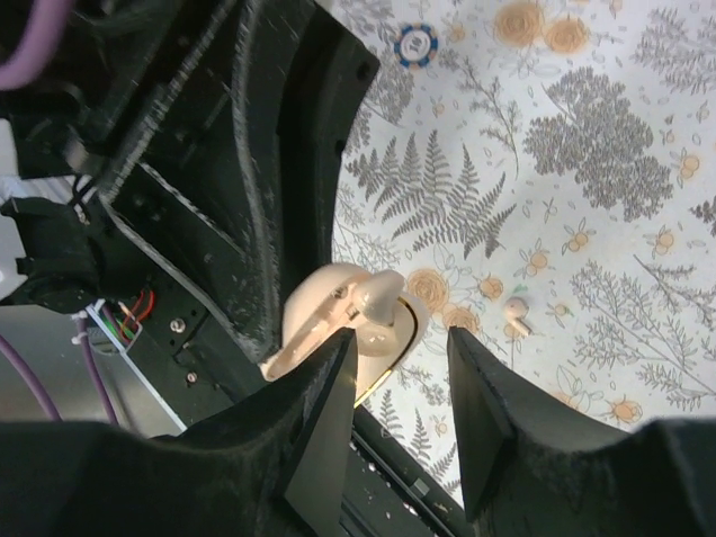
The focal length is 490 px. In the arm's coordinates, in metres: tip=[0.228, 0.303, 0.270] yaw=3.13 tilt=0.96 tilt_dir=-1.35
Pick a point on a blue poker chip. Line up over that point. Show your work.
Blue poker chip: at (418, 39)
Going straight down, the gripper lands at: (420, 331)
Offset right in the image ≈ -0.071 m
Offset up in the image ≈ 0.240 m
Image right, in the arm's axes = (cos(yaw), sin(yaw)) = (cos(3.13), sin(3.13)) = (-1.000, 0.012)
Image up, in the arm's axes = (-sin(yaw), cos(yaw)) = (-0.012, -1.000)
Move = offset right * image right + offset up * image up = -0.071 * (-1.000, 0.012) + 0.240 * (-0.012, -1.000) = (0.068, -0.241) m
Target = tip + move = (0.228, 0.303) + (0.068, -0.241) = (0.296, 0.062) m
Distance to move = sqrt(0.068^2 + (-0.241)^2) = 0.250 m
Lined up already (within 0.02 m)? 0.250 >= 0.02, so no
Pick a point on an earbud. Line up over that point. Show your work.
Earbud: at (377, 292)
Going straight down, the gripper lands at: (420, 331)
Offset right in the image ≈ -0.010 m
Offset up in the image ≈ 0.014 m
Image right, in the arm's axes = (cos(yaw), sin(yaw)) = (cos(3.13), sin(3.13)) = (-1.000, 0.012)
Image up, in the arm's axes = (-sin(yaw), cos(yaw)) = (-0.012, -1.000)
Move = offset right * image right + offset up * image up = -0.010 * (-1.000, 0.012) + 0.014 * (-0.012, -1.000) = (0.010, -0.014) m
Target = tip + move = (0.228, 0.303) + (0.010, -0.014) = (0.238, 0.289) m
Distance to move = sqrt(0.010^2 + (-0.014)^2) = 0.017 m
Lined up already (within 0.02 m)? 0.017 < 0.02, so yes
